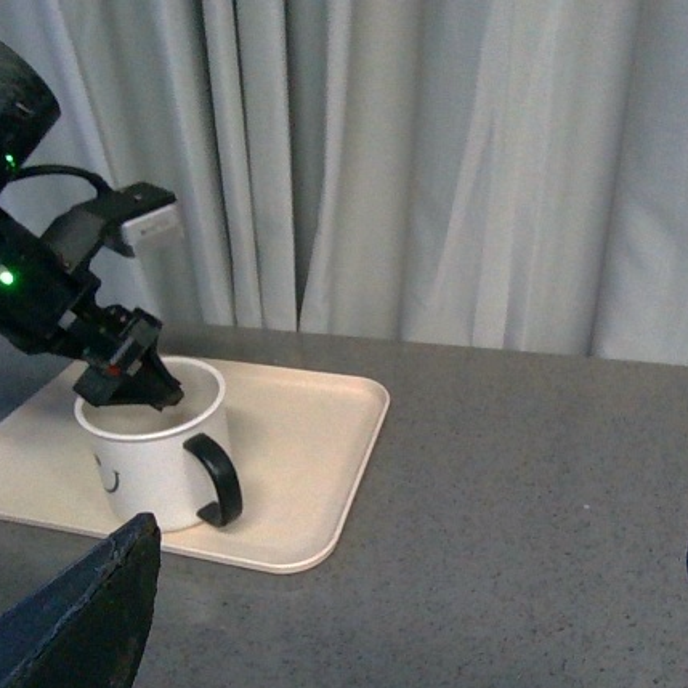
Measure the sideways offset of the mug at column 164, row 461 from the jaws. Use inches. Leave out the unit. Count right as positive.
-5.4
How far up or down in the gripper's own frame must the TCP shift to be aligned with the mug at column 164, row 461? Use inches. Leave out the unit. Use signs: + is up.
-6.5
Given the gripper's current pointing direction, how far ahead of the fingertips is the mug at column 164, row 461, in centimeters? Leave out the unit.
24.5
